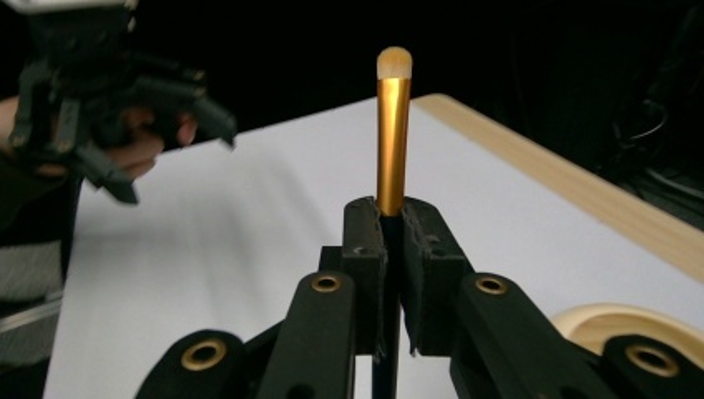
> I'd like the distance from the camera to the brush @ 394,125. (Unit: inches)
3.3 inches
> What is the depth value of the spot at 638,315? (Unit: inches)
7.0 inches
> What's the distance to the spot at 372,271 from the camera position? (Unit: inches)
2.9 inches
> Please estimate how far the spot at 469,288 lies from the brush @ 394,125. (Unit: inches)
1.6 inches
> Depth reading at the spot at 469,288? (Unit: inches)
2.6 inches
